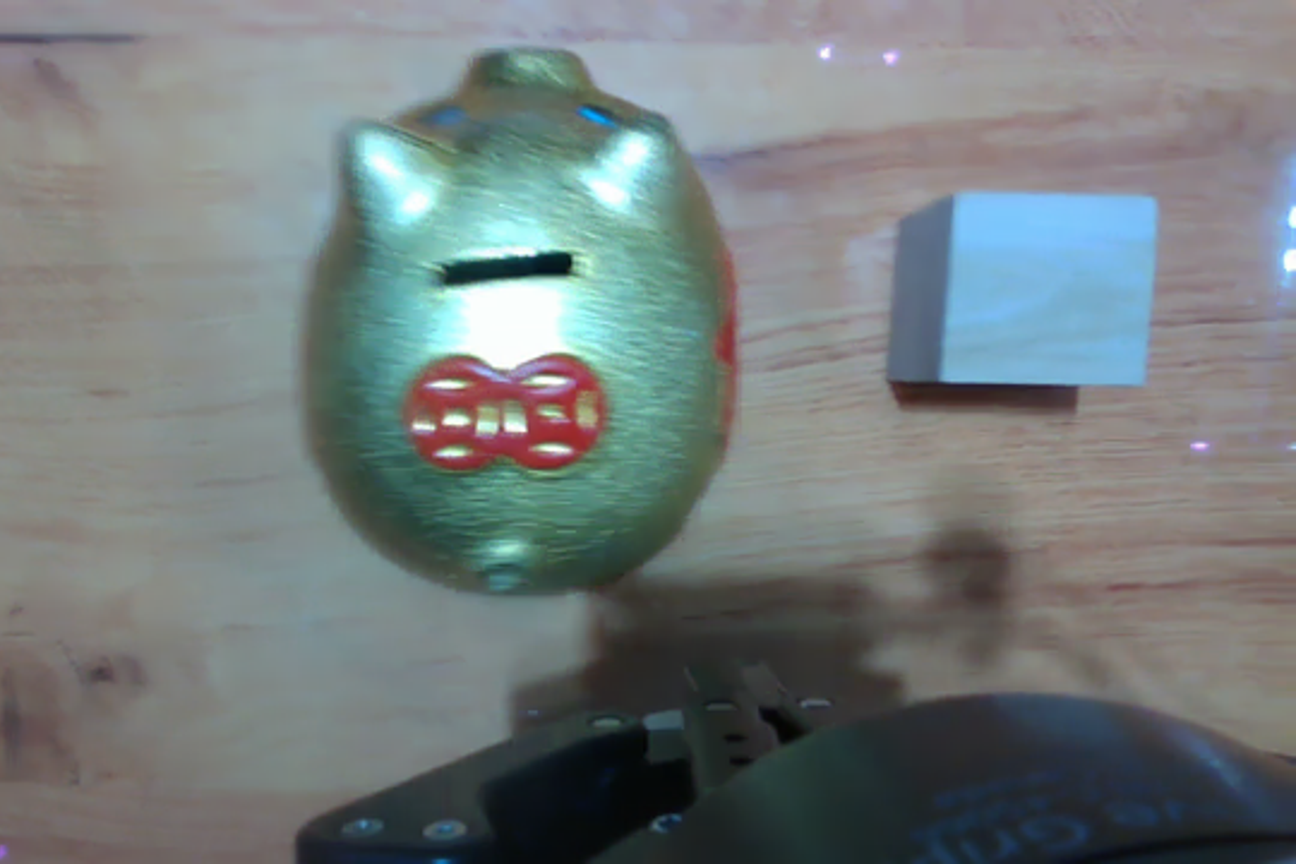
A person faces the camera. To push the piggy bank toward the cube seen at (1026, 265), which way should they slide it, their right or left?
Left
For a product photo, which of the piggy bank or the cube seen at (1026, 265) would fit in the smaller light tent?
The cube
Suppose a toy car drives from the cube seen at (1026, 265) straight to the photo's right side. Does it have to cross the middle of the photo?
No
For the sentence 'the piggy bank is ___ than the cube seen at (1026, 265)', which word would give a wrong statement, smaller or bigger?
Smaller
